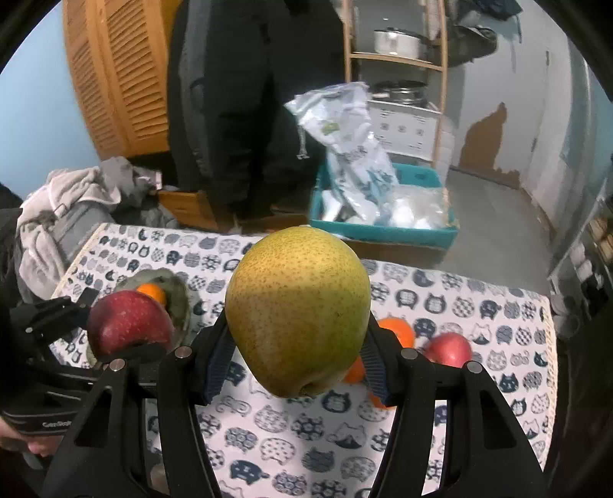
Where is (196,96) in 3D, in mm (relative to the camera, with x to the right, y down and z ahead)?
(-255, -387, 475)

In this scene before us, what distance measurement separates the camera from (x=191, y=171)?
66.2 centimetres

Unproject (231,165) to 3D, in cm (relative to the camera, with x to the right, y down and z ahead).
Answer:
(-17.0, -21.7, 58.0)

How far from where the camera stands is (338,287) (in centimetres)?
8.4

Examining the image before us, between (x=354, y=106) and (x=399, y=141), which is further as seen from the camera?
(x=399, y=141)

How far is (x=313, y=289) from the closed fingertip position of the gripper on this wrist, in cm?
5.2

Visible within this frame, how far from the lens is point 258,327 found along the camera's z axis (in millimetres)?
82

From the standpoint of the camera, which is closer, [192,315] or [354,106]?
[192,315]

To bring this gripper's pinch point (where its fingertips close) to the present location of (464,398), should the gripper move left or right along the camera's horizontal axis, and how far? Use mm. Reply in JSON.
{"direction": "right", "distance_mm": 54}

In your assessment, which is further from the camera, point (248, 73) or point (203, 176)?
point (203, 176)

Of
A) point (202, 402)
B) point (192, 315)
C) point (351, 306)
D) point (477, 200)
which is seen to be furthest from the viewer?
point (477, 200)

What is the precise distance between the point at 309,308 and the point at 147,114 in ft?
3.079

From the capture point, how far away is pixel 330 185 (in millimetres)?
626

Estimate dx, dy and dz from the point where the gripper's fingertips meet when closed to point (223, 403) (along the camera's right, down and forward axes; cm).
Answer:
(-9.4, 16.2, 11.6)

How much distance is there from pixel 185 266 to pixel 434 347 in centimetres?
45.5

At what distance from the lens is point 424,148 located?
23.45 inches

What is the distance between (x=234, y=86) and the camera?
0.442 meters

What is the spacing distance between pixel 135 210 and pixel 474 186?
73.64 inches

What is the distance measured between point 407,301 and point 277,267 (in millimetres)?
320

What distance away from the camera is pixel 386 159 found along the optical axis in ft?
1.929

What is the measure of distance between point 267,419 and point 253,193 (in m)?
0.599

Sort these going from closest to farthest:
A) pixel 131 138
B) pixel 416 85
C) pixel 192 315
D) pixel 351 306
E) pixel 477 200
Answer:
1. pixel 351 306
2. pixel 192 315
3. pixel 416 85
4. pixel 131 138
5. pixel 477 200

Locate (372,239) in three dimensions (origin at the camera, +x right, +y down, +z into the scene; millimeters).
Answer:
(167, -18, 505)

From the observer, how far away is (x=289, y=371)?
78mm

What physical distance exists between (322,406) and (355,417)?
0.047m

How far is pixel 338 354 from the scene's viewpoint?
3.20 inches

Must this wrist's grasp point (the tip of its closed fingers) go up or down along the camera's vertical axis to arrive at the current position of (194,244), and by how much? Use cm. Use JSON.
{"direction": "up", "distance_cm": 4.4}
